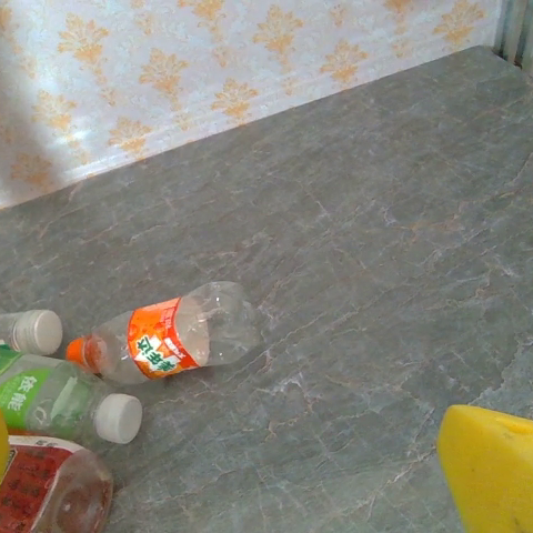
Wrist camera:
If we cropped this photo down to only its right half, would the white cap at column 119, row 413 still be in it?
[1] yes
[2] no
2
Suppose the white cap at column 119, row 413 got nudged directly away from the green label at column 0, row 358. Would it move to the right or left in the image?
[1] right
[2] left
1
